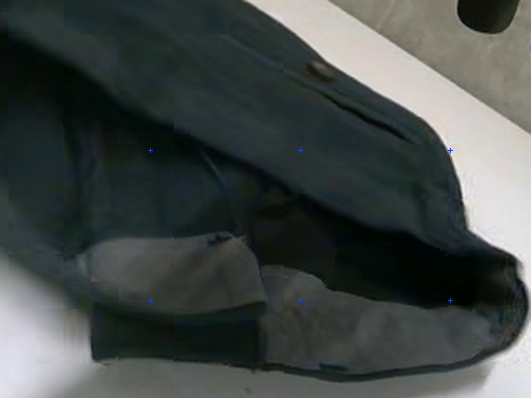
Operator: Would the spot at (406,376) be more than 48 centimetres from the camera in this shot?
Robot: no
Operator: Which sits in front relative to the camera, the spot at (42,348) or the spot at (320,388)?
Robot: the spot at (42,348)
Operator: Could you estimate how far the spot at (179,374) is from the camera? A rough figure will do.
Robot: 22 centimetres
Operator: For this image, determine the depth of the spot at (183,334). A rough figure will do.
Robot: 22 centimetres
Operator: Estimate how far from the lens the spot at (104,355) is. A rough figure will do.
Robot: 21 centimetres
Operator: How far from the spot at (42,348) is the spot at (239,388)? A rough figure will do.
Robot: 7 centimetres
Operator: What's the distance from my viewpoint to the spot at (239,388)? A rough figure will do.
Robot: 23 centimetres
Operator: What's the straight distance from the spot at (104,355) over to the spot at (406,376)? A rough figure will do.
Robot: 12 centimetres
